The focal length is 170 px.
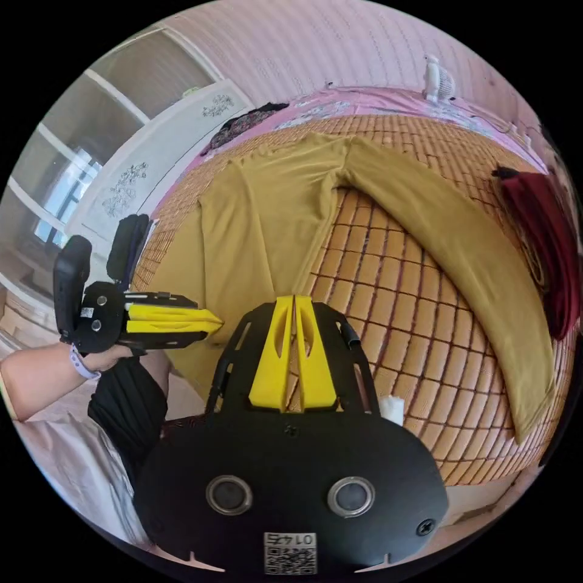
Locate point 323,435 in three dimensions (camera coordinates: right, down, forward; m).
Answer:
(0.010, 0.043, 0.042)

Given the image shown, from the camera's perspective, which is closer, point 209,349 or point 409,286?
point 409,286

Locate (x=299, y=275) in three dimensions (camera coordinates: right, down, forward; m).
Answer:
(0.010, -0.032, 0.250)

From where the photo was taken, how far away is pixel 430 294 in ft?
0.575

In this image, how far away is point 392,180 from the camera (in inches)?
9.44

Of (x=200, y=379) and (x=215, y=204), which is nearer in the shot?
(x=200, y=379)

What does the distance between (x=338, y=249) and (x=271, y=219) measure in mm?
158

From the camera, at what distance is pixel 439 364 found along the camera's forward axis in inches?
5.80

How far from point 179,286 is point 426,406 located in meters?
0.490

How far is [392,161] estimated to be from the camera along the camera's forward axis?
0.253 metres

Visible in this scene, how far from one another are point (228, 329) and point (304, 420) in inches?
8.74

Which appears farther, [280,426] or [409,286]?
[409,286]

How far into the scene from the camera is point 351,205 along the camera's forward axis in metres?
0.262

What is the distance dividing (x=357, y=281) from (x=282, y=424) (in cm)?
20.7

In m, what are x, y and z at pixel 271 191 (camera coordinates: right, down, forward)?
(-0.050, -0.255, 0.366)

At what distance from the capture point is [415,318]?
176 mm

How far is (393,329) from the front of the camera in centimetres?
18.4

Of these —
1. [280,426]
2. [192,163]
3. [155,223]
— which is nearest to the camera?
[280,426]

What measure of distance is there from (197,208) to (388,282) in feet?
2.007

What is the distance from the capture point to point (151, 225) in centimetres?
73.9

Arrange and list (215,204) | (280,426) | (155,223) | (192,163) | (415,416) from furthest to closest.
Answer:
(192,163)
(155,223)
(215,204)
(415,416)
(280,426)

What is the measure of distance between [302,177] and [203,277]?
318 millimetres

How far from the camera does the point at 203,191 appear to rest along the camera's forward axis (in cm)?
59.9
